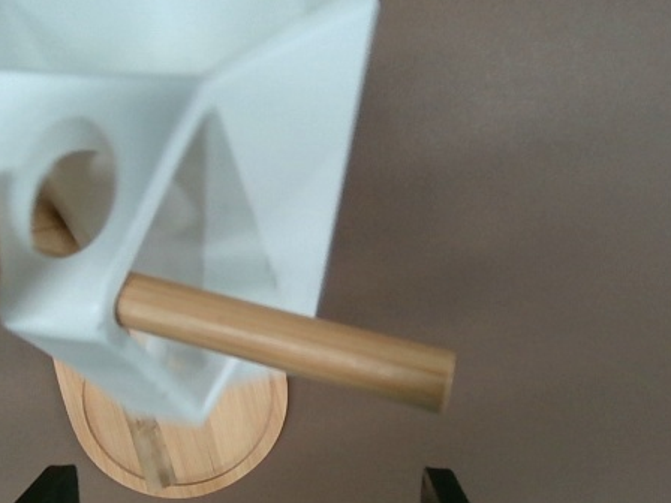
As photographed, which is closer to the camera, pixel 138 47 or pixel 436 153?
pixel 138 47

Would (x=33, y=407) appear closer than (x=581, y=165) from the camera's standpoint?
Yes

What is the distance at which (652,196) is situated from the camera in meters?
0.417

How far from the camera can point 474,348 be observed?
15.85 inches

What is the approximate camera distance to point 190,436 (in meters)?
0.358

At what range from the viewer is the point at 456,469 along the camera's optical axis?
41.0cm

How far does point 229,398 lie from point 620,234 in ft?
0.944

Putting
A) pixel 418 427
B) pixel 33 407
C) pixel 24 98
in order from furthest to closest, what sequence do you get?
pixel 418 427
pixel 33 407
pixel 24 98

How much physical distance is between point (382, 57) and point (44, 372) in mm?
288

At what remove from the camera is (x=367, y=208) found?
0.378 meters

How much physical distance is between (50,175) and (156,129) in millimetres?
25

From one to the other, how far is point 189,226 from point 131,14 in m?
0.078

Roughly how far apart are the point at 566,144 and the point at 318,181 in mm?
305

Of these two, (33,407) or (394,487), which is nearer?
(33,407)

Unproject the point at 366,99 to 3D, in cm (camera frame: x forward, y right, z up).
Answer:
(37.0, 1.8, 9.4)

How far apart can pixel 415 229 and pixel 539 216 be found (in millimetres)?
87

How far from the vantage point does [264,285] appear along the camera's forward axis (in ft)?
0.465

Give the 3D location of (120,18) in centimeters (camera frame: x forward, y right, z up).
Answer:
(16.2, -6.1, 6.6)

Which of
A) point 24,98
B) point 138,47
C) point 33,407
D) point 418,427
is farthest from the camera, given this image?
point 418,427

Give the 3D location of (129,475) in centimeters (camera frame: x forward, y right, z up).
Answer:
(35.2, -13.1, -14.3)

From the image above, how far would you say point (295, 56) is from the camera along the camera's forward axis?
13.0cm

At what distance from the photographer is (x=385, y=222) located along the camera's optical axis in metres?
0.381

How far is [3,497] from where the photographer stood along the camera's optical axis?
1.143ft
